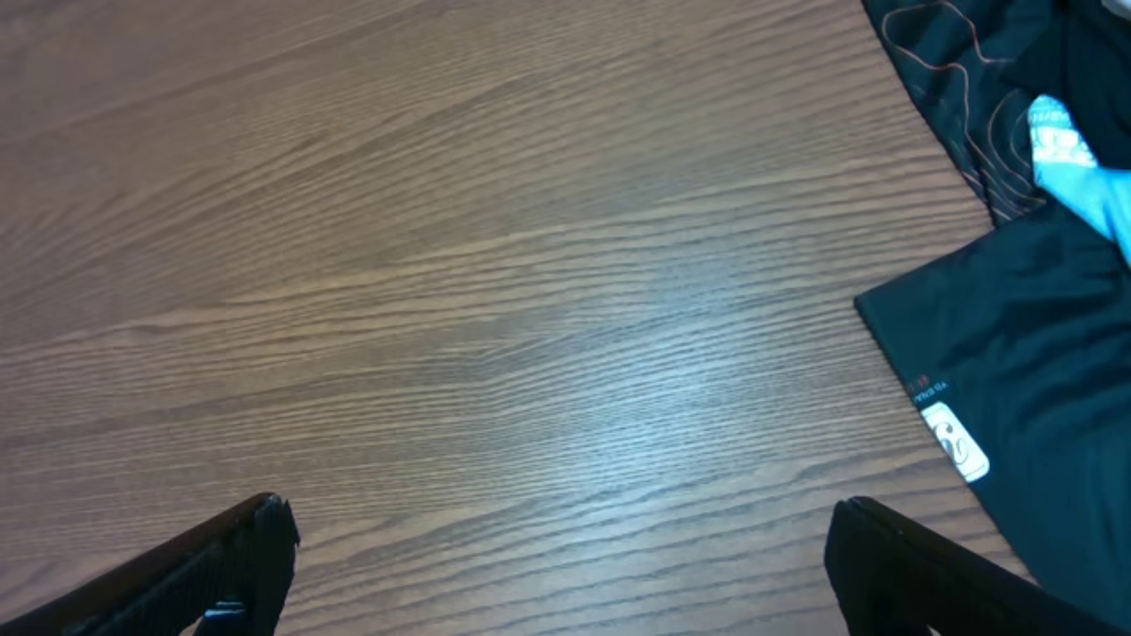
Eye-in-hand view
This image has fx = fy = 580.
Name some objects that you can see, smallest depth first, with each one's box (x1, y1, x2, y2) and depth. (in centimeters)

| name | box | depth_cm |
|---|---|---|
| dark green cloth | [857, 205, 1131, 629] | 27.6 |
| light blue cloth | [1029, 95, 1131, 263] | 29.0 |
| dark patterned cloth | [864, 0, 1055, 224] | 32.5 |

